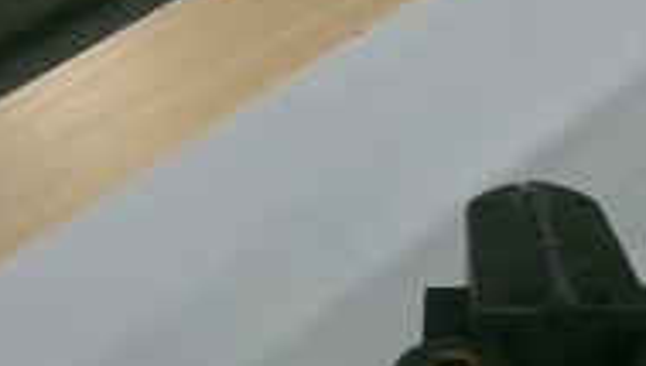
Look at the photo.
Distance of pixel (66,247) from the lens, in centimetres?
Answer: That's 30.4 centimetres.
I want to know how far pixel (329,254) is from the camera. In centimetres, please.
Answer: Around 28.1 centimetres.
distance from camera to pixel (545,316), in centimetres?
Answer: Approximately 7.9 centimetres.
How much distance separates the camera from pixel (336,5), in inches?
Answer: The camera is 14.7 inches from pixel (336,5).
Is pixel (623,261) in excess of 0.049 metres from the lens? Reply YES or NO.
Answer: YES.
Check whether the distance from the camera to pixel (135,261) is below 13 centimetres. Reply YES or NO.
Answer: NO.
